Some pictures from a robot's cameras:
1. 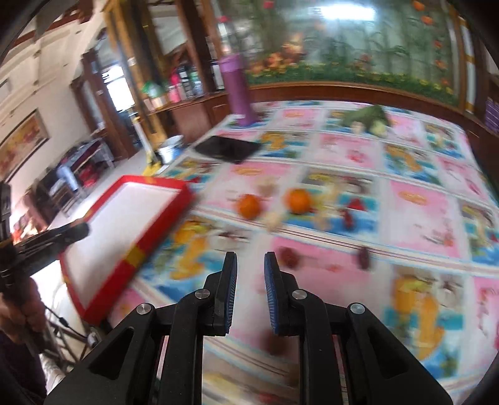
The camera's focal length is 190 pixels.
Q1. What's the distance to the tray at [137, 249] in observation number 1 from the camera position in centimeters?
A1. 21.5 cm

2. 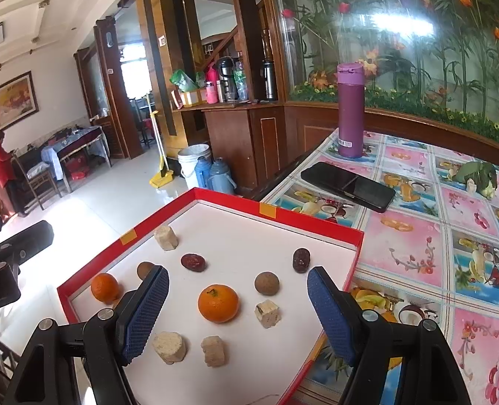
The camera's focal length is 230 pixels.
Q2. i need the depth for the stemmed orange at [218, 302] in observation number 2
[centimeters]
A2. 17.1 cm

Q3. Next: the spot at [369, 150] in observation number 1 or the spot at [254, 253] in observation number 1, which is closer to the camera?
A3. the spot at [254, 253] in observation number 1

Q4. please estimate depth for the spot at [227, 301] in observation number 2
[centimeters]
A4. 17.4 cm

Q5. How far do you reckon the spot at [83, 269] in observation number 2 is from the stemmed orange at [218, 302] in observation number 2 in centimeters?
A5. 18.9 cm

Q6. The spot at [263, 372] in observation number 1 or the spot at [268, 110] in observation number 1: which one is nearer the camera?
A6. the spot at [263, 372] in observation number 1

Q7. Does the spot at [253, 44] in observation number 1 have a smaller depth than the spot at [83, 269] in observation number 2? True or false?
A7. false

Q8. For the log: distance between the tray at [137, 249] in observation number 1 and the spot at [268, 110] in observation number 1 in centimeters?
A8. 56.0 cm

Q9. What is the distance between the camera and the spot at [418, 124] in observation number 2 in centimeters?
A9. 93.9 cm

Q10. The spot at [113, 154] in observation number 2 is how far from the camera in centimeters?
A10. 348.7 cm

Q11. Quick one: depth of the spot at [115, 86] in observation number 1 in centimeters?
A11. 261.7 cm

